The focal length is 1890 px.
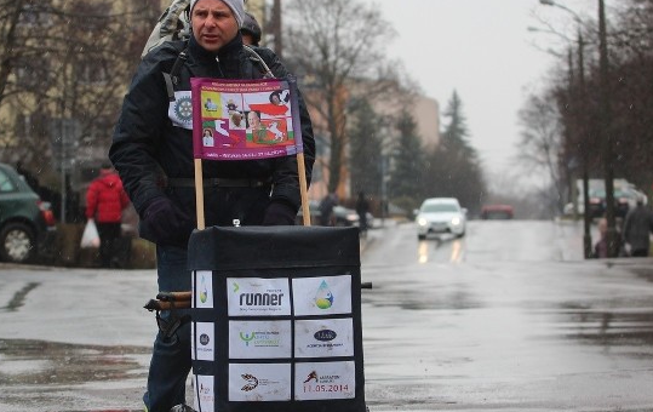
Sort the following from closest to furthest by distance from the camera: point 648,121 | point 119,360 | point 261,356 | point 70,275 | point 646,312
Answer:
point 261,356 → point 119,360 → point 646,312 → point 70,275 → point 648,121

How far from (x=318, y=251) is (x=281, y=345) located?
34 centimetres

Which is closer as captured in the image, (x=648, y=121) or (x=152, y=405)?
(x=152, y=405)

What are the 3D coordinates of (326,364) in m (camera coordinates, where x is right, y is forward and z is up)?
(0.00, 6.32, -0.53)

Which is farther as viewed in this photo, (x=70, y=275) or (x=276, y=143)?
(x=70, y=275)

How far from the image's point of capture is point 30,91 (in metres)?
39.8

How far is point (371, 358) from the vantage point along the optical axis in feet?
39.2

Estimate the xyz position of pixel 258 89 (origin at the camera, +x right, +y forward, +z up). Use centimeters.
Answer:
(-24, 664, 41)

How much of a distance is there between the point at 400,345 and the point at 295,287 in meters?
6.69

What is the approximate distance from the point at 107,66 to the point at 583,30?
2117 cm

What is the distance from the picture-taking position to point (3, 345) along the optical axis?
513 inches

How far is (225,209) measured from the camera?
6.81m

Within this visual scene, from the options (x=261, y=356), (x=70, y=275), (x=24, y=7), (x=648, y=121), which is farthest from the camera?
(x=648, y=121)

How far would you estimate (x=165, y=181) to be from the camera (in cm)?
680

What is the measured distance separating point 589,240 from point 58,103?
20.2m

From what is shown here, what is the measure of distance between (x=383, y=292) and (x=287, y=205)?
13282 mm

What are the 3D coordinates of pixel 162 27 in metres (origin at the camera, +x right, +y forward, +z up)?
(-0.61, 7.06, 0.67)

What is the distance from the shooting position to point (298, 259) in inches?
246

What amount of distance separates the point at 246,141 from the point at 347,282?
68 cm

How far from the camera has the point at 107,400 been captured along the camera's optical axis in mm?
9480

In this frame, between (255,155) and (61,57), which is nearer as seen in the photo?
(255,155)

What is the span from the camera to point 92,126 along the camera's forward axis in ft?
147

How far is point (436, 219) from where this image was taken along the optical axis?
216ft
